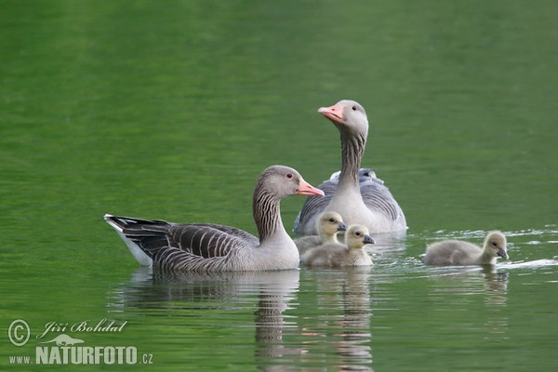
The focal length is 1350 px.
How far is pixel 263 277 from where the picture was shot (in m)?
14.7

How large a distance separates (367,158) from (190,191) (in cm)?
391

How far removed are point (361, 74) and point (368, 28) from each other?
25.0 ft

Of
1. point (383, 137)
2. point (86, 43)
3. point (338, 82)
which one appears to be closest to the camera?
point (383, 137)

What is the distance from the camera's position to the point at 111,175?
21078 mm

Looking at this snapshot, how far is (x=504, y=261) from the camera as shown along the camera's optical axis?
50.8ft

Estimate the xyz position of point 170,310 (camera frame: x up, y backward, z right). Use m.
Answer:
(-1.21, -13.17, -1.06)

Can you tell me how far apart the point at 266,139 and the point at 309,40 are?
13.6m

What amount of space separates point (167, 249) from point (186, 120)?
1149 cm

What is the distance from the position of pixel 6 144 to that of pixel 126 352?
42.4 feet

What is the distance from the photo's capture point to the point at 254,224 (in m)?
17.8

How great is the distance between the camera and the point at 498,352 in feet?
37.3

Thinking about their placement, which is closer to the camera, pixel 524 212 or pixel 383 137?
pixel 524 212

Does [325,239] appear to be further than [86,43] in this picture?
No

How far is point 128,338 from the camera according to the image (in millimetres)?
12023

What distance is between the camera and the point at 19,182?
20406 millimetres

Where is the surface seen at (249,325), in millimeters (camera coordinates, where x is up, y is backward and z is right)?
(-1288, -12445, -270)

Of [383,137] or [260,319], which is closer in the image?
[260,319]

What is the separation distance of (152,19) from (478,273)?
2887 cm

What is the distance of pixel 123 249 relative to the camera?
1664 centimetres

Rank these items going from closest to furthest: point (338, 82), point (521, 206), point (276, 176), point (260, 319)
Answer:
point (260, 319) < point (276, 176) < point (521, 206) < point (338, 82)

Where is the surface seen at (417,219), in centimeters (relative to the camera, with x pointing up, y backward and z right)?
(-46, -1828, 187)

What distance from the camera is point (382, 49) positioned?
1384 inches
